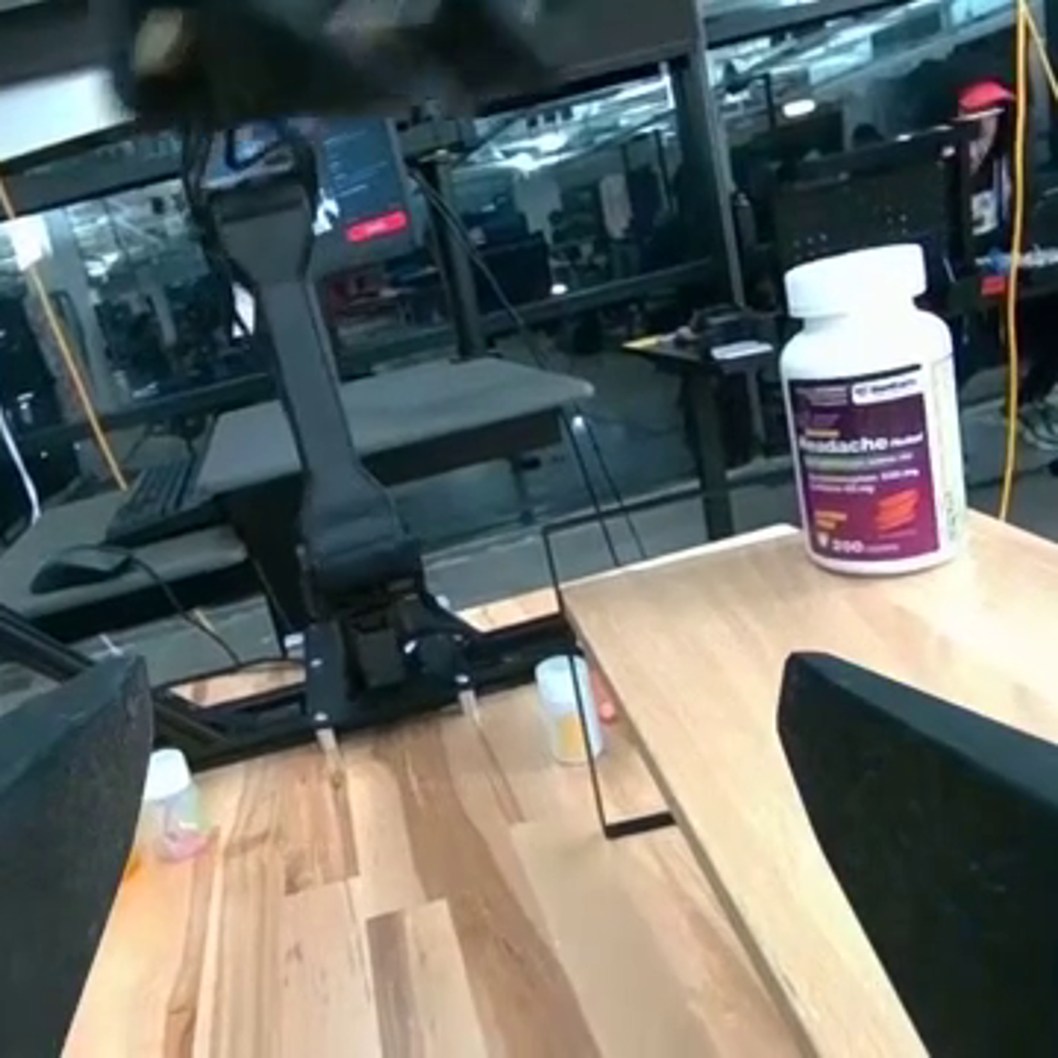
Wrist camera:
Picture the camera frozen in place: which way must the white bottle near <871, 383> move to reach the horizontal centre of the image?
Left
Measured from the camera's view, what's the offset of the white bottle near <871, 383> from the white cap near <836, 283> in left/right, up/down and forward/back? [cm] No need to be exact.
2 cm right / 4 cm down / 1 cm forward
